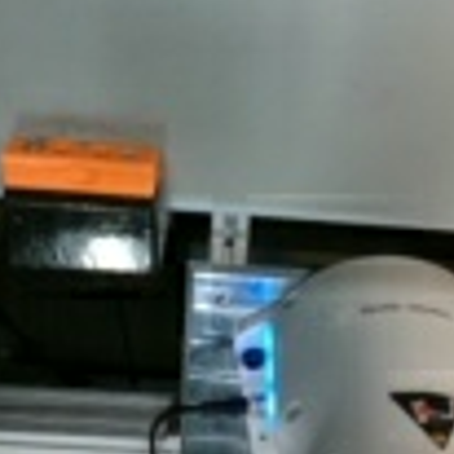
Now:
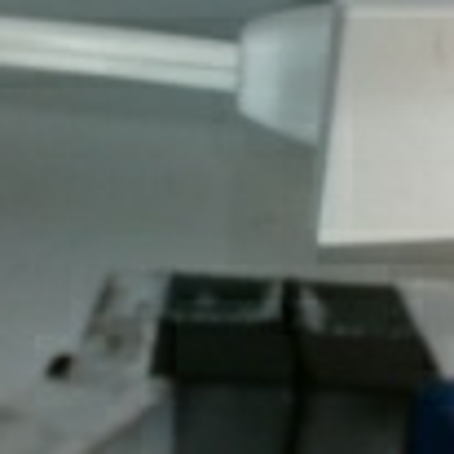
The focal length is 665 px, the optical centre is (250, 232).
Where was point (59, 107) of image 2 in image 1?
out of view
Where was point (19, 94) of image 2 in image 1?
out of view
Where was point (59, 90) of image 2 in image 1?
out of view
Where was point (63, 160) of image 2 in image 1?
out of view
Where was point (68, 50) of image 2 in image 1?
out of view
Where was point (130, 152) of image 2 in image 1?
out of view
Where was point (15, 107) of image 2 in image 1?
out of view
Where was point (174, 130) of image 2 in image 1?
out of view
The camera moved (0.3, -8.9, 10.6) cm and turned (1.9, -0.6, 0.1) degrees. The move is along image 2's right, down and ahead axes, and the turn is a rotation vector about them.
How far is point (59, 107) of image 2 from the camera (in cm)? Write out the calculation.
In image 1: out of view, so can't triangulate
Depth by eye ≈ 11.0 cm
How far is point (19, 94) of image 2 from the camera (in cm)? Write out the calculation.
In image 1: out of view, so can't triangulate
Depth by eye ≈ 10.9 cm
